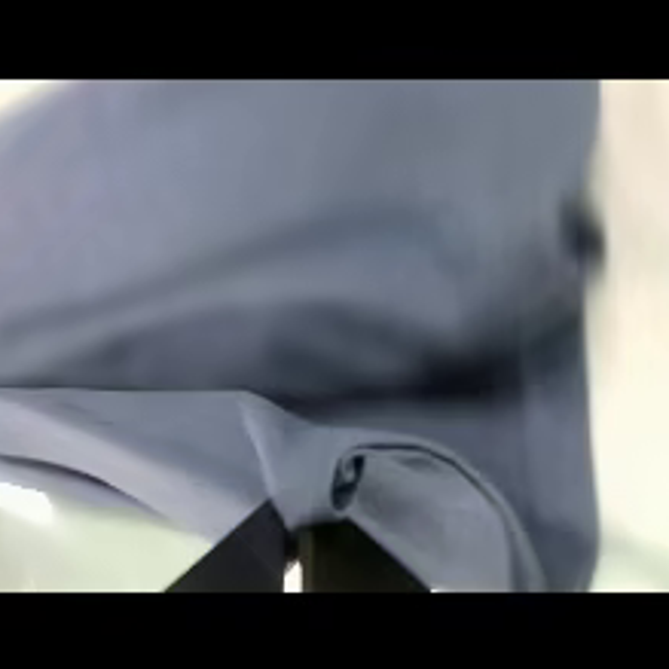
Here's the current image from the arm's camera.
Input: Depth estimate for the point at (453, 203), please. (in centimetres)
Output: 21.7 cm
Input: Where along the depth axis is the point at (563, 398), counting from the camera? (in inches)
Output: 8.5 in
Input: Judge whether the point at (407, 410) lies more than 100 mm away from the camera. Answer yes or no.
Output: yes
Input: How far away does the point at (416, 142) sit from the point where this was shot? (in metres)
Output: 0.217 m
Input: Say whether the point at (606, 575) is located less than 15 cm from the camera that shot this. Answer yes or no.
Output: no
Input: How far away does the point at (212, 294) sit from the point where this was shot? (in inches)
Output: 10.9 in
